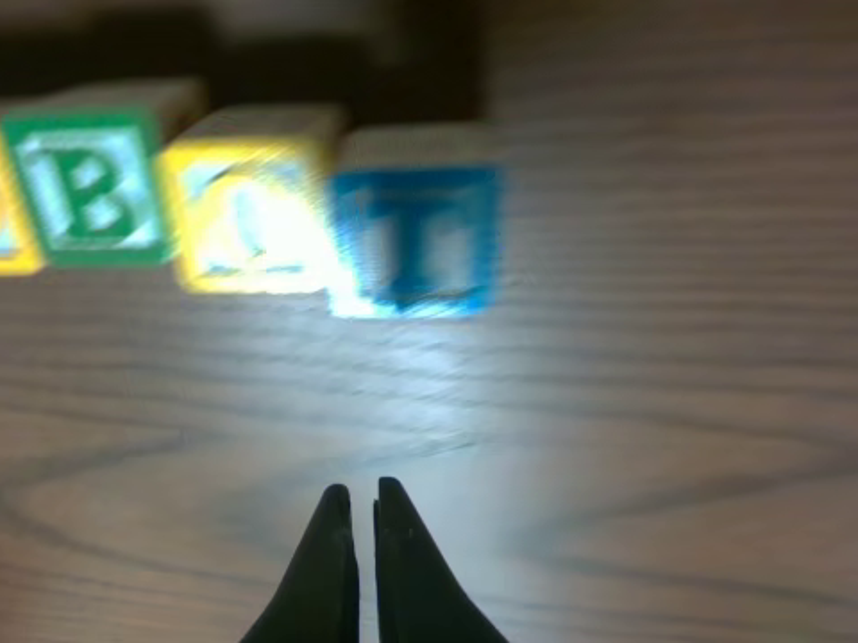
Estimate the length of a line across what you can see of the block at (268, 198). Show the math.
Physical size ~ 3.0 cm
Edges: (168, 198), (326, 198)
Apparent size = 326 - 168 = 158 px
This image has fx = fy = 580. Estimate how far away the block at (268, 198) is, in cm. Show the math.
Depth = focal length * physical size / apparent size = 580 * 3.0 / 158 = 11.0 cm
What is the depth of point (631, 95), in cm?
11.7
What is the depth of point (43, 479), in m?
0.202
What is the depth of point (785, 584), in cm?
18.3
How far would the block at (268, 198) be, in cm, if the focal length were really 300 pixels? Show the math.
Depth = focal length * physical size / apparent size = 300 * 3.0 / 158 = 5.7 cm
